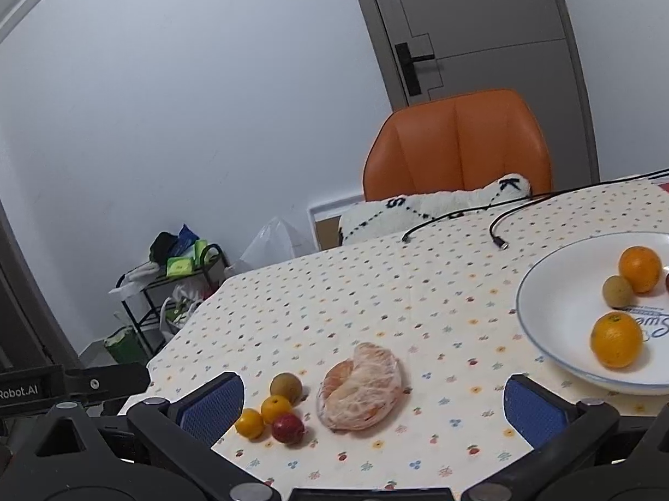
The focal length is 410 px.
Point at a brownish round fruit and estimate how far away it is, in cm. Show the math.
Pixel: (285, 386)
Edge pixels: (272, 380), (303, 394)
Apparent size = sqrt((303 - 272)**2 + (394 - 380)**2) = 34 px
Physical size ~ 2.9 cm
Depth = focal length * physical size / apparent size = 410 * 2.9 / 34 = 35.0 cm
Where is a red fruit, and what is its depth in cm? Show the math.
Pixel: (288, 429)
Edge pixels: (276, 417), (300, 441)
Apparent size = sqrt((300 - 276)**2 + (441 - 417)**2) = 34 px
Physical size ~ 2.4 cm
Depth = focal length * physical size / apparent size = 410 * 2.4 / 34 = 28.9 cm
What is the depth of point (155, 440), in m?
0.07
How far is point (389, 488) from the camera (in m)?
0.23
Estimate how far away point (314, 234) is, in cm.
185.1
